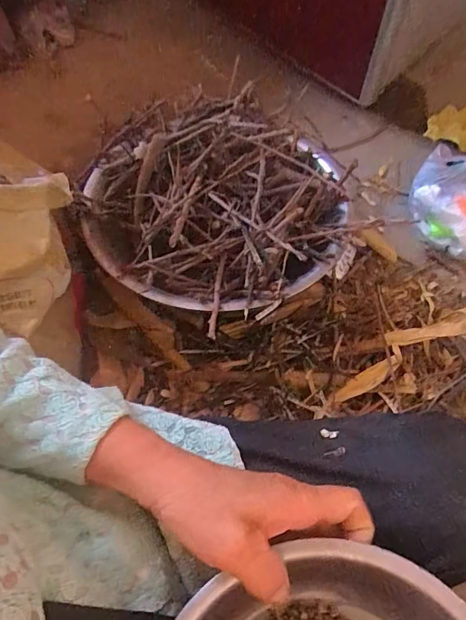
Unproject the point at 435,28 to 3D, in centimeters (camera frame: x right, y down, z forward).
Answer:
(38.2, -52.9, 88.4)

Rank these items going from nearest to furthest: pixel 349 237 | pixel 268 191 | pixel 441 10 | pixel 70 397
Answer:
pixel 70 397, pixel 349 237, pixel 268 191, pixel 441 10

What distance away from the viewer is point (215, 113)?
0.698 meters

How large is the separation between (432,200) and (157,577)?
742mm

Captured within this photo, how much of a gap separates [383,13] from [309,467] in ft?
2.608

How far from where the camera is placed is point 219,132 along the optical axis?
676mm

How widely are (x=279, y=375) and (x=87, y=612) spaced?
482mm

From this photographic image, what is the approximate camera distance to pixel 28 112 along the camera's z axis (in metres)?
0.958

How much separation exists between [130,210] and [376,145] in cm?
50.6

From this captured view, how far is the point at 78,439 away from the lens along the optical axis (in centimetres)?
27.1

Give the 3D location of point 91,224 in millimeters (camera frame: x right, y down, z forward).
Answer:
(-212, -126, 706)

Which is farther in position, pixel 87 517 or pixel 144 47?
pixel 144 47

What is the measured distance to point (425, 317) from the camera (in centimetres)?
76.9

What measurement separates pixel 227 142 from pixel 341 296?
30.0cm

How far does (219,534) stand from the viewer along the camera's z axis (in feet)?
0.754

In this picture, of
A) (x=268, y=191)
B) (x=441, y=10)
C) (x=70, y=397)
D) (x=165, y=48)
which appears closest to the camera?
(x=70, y=397)

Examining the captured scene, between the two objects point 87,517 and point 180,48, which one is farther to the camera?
point 180,48

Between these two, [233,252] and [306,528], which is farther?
[233,252]

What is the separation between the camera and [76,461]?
270 millimetres

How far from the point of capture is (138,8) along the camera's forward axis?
867mm

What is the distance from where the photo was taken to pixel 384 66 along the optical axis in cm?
87.9

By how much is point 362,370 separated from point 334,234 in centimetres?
21.7

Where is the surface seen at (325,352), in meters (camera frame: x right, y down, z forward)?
(0.147, 0.068, 0.712)
